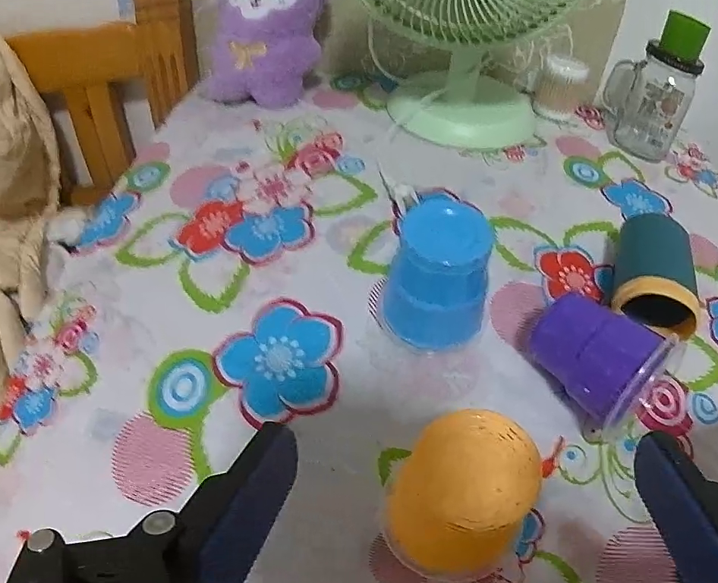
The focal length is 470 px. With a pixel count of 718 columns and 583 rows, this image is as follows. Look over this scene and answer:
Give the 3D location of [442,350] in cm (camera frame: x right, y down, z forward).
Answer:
(5.4, 3.9, 30.0)

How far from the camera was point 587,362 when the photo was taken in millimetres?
234

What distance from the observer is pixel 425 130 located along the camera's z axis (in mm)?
470

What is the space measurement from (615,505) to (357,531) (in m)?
0.150

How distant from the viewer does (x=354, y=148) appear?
0.459 m

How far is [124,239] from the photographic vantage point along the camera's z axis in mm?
375

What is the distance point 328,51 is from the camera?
56.5cm

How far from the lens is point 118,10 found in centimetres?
51.6

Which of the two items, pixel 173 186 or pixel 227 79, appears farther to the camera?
pixel 227 79

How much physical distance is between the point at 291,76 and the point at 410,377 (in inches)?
15.09

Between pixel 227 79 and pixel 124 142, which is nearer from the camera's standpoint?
pixel 227 79

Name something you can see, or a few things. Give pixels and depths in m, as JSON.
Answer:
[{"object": "purple plush toy", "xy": [269, 14], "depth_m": 0.445}, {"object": "orange cup", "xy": [464, 489], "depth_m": 0.160}, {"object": "green lid", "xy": [684, 37], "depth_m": 0.359}, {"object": "floral tablecloth", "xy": [212, 452], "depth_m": 0.256}, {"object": "small container", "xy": [561, 85], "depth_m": 0.483}, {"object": "blue cup", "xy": [438, 275], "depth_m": 0.250}]

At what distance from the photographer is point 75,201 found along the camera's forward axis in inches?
28.14

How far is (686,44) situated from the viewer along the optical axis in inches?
14.29

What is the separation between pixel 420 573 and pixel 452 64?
473 mm

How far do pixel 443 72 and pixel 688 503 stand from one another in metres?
0.570

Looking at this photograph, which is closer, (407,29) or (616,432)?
(616,432)

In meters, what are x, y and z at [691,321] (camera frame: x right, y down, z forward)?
(0.231, 0.021, 0.268)
